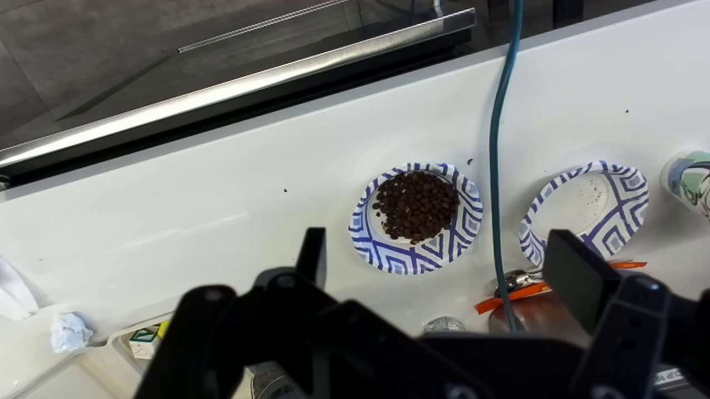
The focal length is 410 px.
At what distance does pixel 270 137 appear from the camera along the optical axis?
1.395 ft

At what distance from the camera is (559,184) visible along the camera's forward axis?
0.446 metres

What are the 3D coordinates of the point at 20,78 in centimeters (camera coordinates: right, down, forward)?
(-98.0, -35.7, 118.1)

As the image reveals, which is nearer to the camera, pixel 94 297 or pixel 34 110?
pixel 94 297

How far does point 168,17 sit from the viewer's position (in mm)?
1141

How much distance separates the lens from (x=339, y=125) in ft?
1.395

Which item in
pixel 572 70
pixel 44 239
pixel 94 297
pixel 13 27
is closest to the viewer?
pixel 572 70

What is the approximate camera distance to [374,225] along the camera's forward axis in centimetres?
48.1

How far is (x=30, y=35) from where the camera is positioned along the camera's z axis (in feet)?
3.693

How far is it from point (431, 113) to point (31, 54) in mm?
1275

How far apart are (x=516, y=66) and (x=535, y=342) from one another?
380 mm

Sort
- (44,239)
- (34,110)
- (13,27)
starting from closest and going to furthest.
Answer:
(44,239) → (13,27) → (34,110)

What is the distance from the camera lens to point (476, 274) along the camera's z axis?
0.543 m

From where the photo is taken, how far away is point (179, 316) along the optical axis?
0.099 meters

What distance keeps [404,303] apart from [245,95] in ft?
1.102

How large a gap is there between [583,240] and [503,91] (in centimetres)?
24.4

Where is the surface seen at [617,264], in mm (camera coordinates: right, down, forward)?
(339, 83, 533)

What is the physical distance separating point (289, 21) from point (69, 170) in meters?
0.839

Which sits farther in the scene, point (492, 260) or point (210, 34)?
point (210, 34)

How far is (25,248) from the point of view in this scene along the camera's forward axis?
0.460 metres

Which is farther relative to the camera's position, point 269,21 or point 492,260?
point 269,21

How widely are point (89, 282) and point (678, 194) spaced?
0.711 m

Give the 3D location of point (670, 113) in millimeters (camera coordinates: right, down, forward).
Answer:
(350, -98, 457)
